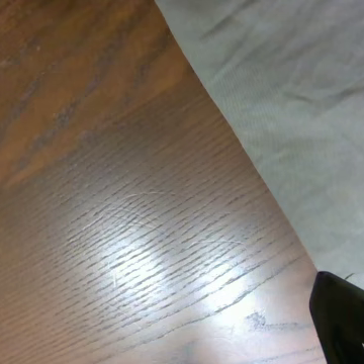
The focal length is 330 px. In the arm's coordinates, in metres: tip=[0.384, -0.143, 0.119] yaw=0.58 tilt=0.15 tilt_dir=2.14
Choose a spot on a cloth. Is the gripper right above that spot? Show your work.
Cloth: pixel (352, 121)
Going straight down, the gripper lands at: (147, 180)
Error right in the image ≈ 0.126 m
Error up in the image ≈ 0.041 m
Image right, in the arm's axes = (cos(yaw), sin(yaw)) = (cos(0.58), sin(0.58)) = (0.836, 0.548)
Image up, in the arm's axes = (-sin(yaw), cos(yaw)) = (-0.548, 0.836)
Move = error right × image right + error up × image up = 0.126 × (0.836, 0.548) + 0.041 × (-0.548, 0.836) = (0.083, 0.103) m
New position = tip + move = (0.384, -0.143) + (0.083, 0.103) = (0.467, -0.040) m
Length of the move = √(0.083² + 0.103²) = 0.132 m
Lined up (within 0.02 m)? 0.132 ≥ 0.02, so no
